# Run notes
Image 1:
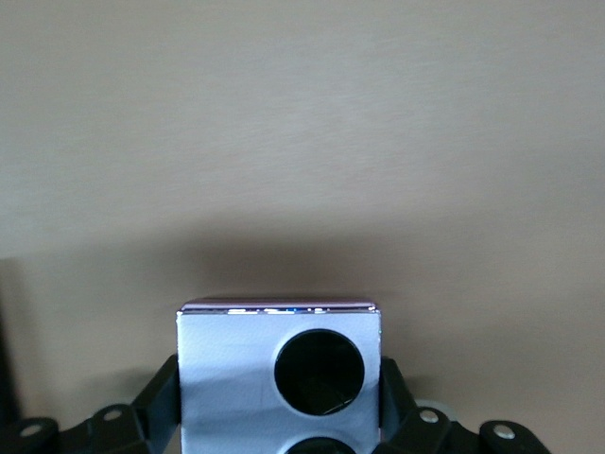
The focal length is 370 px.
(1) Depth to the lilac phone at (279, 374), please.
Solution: roughly 130mm
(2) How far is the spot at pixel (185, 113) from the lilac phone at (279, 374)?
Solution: roughly 103mm
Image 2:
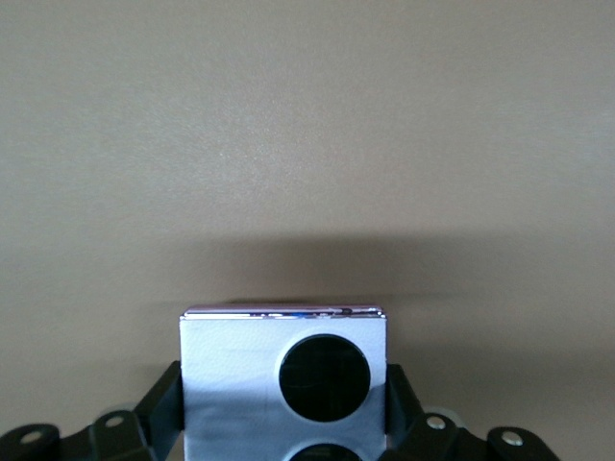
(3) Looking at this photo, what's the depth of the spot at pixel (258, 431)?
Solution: roughly 132mm
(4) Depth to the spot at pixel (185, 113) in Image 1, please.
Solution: roughly 140mm
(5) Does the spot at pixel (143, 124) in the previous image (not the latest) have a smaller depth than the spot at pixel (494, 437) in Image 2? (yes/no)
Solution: no
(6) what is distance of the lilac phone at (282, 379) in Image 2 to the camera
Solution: roughly 130mm
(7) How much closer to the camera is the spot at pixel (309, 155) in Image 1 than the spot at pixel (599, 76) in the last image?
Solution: 23mm
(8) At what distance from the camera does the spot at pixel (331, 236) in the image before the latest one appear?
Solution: roughly 145mm
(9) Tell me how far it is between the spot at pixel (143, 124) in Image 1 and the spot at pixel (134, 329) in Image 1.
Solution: roughly 81mm
